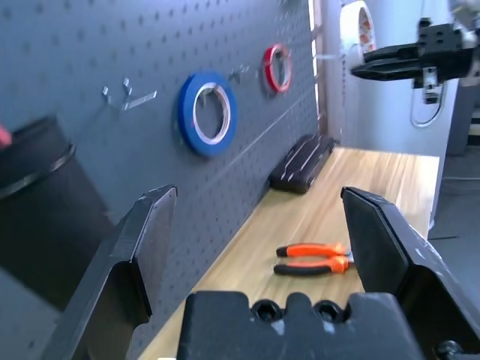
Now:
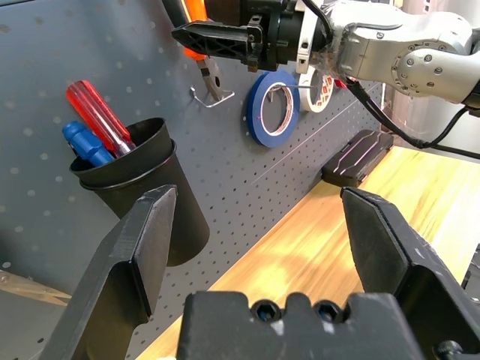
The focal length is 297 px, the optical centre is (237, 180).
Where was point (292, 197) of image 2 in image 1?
[242, 210]
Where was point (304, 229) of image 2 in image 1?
[258, 242]
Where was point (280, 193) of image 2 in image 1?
[227, 207]
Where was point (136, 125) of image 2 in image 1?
[24, 131]
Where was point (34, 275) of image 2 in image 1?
out of view
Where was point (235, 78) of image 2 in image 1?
[156, 79]
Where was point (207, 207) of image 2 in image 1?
hidden
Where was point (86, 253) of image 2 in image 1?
out of view
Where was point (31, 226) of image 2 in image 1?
out of view
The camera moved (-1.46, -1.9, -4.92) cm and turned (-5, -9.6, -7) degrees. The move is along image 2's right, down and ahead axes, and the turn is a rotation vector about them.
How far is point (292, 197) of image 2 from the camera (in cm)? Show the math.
In image 1: (242, 210)
Lens distortion: small
Corrected for the turn = (242, 210) rotated by (5, 9.6, 7) degrees = (290, 188)
Shift in y = 188 - 197 = -9 px, too small to triangulate
Depth ~ 58.4 cm
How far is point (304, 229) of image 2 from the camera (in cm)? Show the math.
In image 1: (258, 242)
Lens distortion: small
Corrected for the turn = (258, 242) rotated by (5, 9.6, 7) degrees = (302, 222)
Shift in y = 222 - 229 = -7 px, too small to triangulate
Depth ~ 54.6 cm
